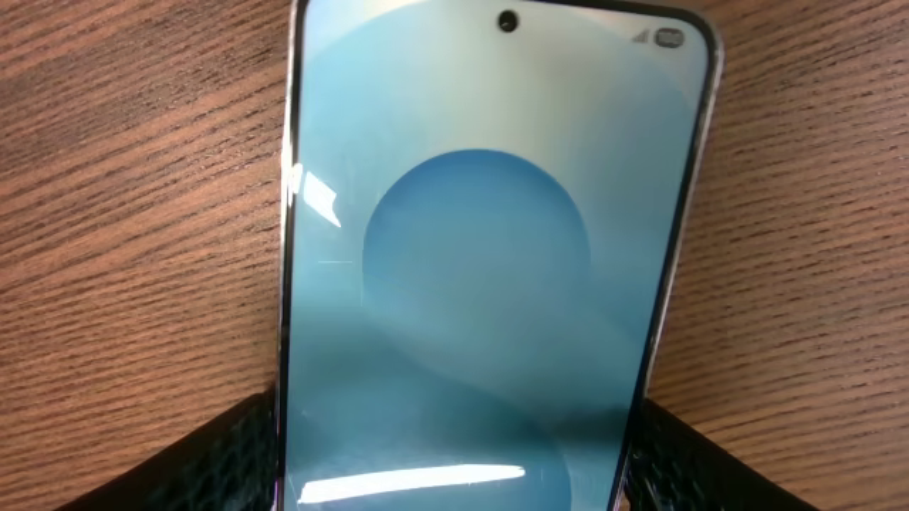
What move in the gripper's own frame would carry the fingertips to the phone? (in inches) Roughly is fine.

Right by 0 inches, up by 2 inches, forward by 0 inches.

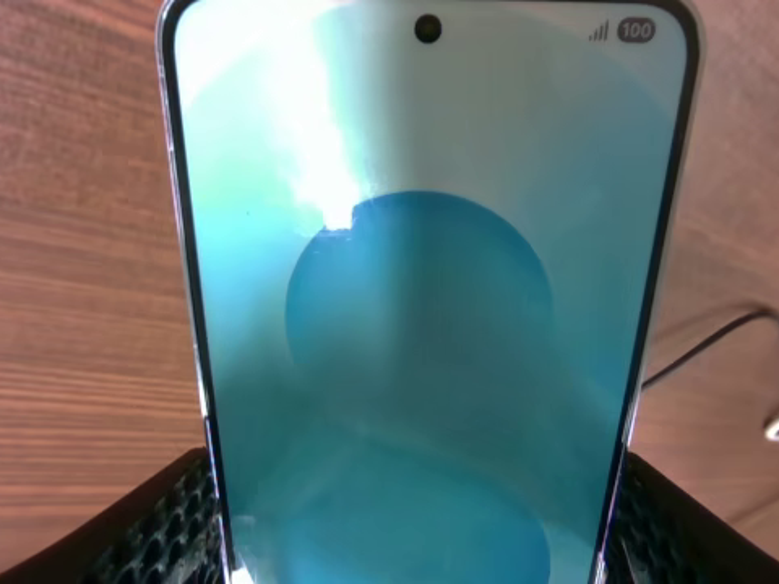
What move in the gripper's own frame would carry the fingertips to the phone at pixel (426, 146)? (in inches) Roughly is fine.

Right by 0 inches, up by 2 inches, back by 0 inches.

